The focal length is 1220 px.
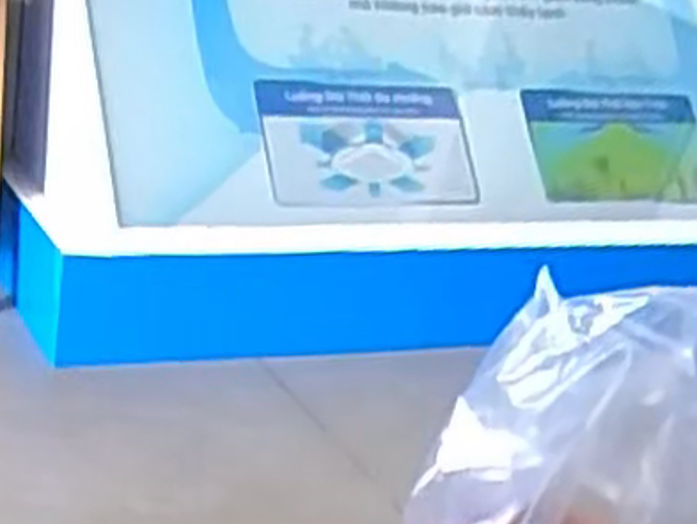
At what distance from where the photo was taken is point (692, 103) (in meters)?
1.89

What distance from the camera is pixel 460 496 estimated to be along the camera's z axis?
1.08 metres

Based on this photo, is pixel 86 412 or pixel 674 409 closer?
pixel 674 409

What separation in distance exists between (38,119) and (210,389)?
0.47m

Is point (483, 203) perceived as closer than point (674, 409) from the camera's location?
No

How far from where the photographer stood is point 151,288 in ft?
4.67

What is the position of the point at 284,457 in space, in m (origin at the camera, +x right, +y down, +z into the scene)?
(-0.065, 0.197, 1.236)

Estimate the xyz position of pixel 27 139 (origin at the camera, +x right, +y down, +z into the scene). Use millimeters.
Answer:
(-429, -166, 1612)

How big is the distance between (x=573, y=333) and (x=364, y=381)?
636mm

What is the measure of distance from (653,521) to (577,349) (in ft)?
0.67

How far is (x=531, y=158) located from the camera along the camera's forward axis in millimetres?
1710

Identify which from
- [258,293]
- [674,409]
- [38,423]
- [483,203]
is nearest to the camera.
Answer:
[674,409]

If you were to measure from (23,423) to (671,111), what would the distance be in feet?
3.50

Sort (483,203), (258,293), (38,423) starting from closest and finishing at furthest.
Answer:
1. (38,423)
2. (258,293)
3. (483,203)

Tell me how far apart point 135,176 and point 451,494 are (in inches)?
26.68

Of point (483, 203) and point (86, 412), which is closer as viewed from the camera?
point (86, 412)

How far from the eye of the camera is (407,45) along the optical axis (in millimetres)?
1702

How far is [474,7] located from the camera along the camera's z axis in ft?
5.78

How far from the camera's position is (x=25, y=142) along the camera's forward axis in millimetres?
1610

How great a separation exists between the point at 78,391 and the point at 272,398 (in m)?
0.22

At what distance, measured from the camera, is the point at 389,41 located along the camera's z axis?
1.70 meters

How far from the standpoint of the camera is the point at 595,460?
114.5 cm

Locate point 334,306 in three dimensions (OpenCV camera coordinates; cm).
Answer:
(-2.0, 5.5, 152.4)
